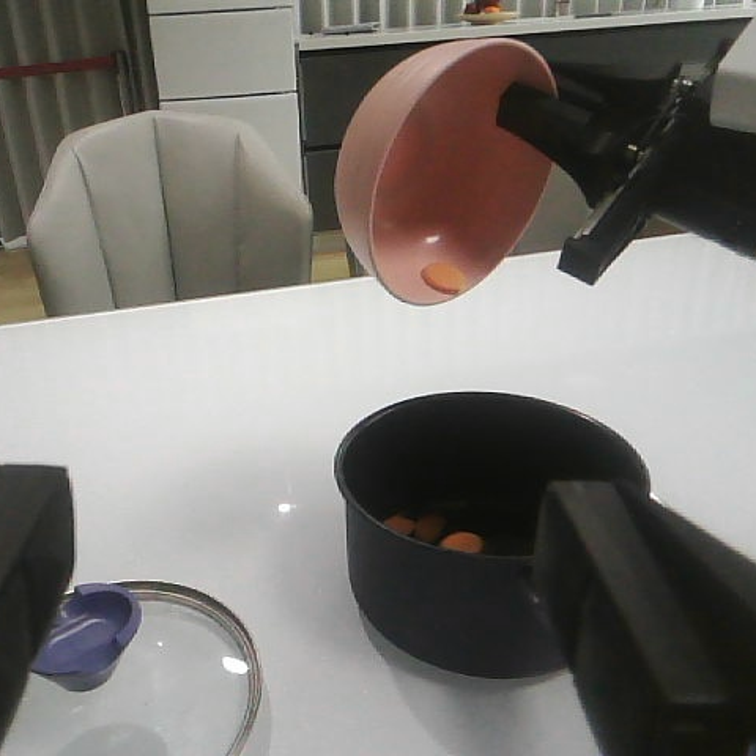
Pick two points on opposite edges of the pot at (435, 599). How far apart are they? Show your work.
Real size ≈ 17.4 cm
Edge pixels: (404, 653), (528, 398)
Size in the image = √((528 - 404)² + (653 - 398)²) = 284 px
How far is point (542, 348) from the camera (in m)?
0.776
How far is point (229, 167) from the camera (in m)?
1.400
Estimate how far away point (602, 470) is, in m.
0.458
